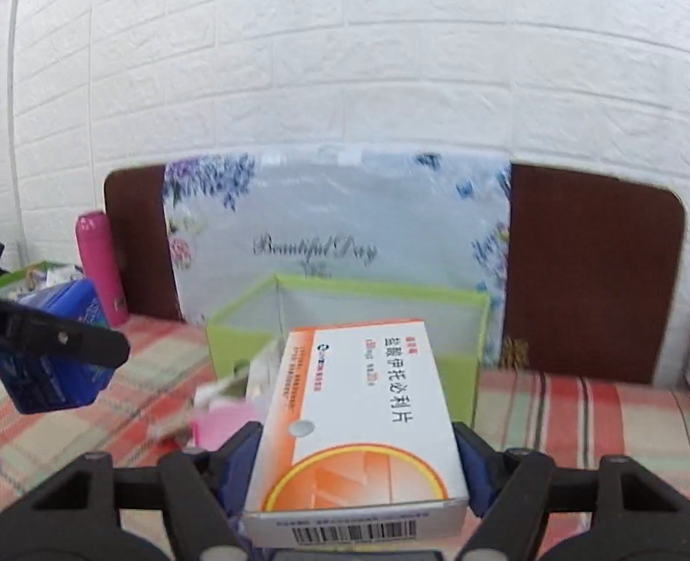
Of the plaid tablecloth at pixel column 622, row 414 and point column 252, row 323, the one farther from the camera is point column 252, row 323.
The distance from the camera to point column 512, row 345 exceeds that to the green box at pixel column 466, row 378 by 146 mm.
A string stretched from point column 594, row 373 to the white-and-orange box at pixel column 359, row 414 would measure 462 mm.
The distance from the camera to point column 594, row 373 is 474 mm.
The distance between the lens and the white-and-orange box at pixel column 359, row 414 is 130 mm.
